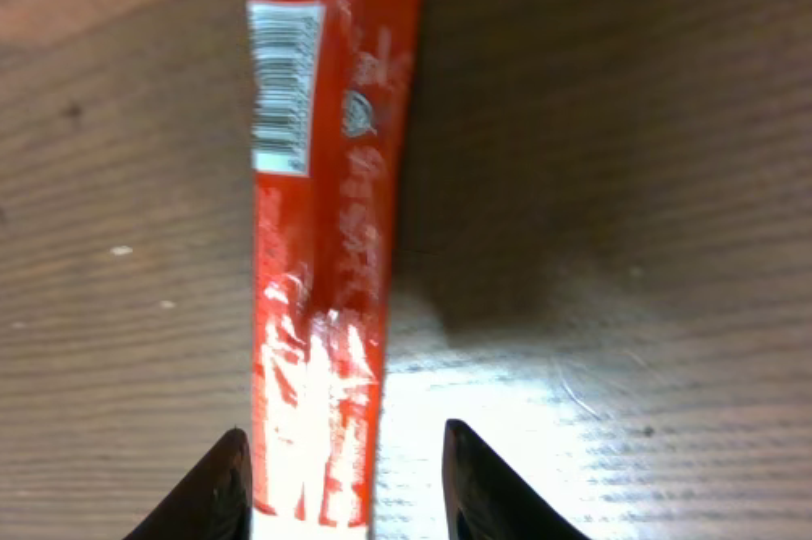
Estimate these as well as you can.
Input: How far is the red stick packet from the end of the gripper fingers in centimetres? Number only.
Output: 7.8
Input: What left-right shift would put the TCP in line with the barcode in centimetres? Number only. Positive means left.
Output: 0.9
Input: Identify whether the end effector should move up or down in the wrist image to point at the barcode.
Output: up
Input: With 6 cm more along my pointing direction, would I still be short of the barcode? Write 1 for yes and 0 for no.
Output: 0
